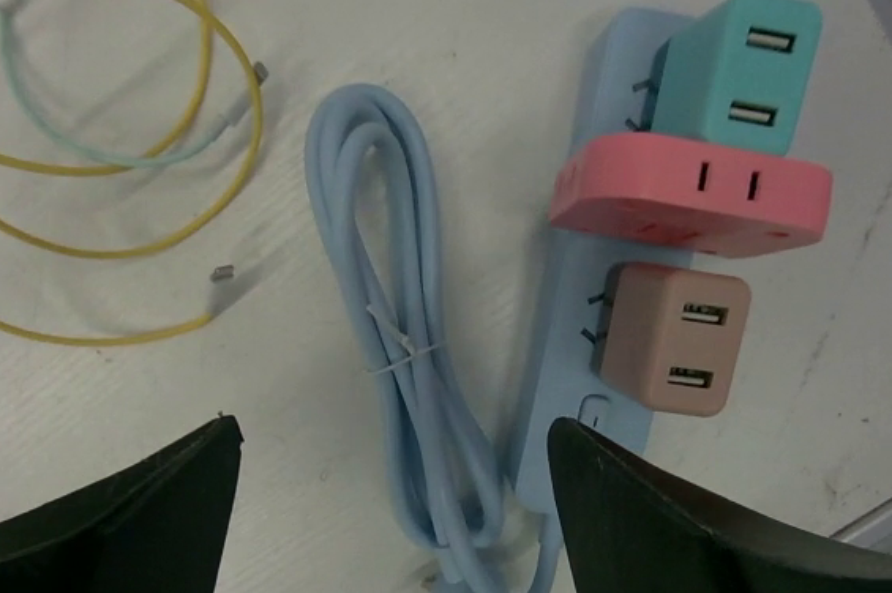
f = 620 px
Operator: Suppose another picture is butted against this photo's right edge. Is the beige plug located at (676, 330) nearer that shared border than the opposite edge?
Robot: Yes
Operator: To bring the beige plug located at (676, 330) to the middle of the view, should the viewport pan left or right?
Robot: Right
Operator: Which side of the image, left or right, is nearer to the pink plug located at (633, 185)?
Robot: Right
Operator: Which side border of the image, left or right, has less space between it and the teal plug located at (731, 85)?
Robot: Right
